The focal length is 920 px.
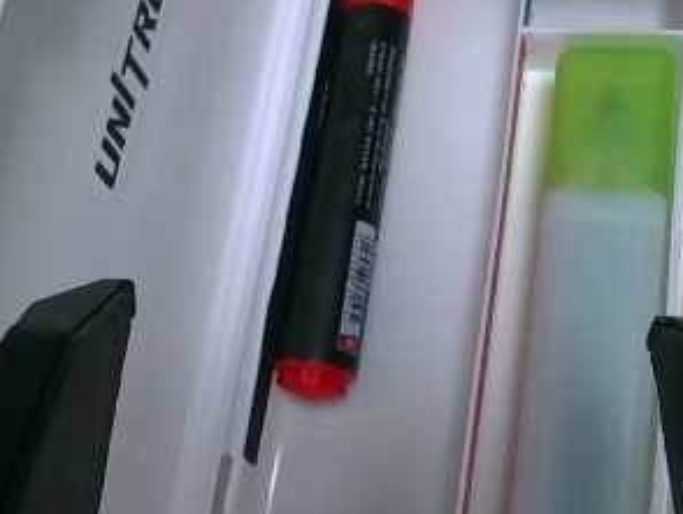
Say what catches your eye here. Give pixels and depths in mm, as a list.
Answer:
- highlighter [595, 296]: 193 mm
- marker [356, 154]: 210 mm
- lid [91, 133]: 166 mm

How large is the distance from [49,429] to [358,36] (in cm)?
15.2

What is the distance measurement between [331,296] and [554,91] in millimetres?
69

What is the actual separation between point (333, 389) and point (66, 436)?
106 millimetres

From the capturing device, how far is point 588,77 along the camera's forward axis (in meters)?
0.206

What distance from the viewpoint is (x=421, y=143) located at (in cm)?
21.8

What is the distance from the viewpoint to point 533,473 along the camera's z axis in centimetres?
18.6

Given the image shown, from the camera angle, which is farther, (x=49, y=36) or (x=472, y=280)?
(x=472, y=280)

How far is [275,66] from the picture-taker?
0.217 m

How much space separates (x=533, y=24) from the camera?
0.223m

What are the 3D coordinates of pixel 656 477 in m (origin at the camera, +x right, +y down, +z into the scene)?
(0.063, 0.044, 0.181)

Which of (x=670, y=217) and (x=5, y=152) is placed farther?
(x=670, y=217)

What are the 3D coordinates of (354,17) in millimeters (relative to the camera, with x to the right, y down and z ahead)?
(3, -57, 222)

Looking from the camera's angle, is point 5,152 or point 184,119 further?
point 184,119

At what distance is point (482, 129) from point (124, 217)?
0.290 ft

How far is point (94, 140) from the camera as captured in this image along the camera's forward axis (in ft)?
0.548

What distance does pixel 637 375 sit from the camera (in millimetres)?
188

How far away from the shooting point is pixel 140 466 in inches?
6.86
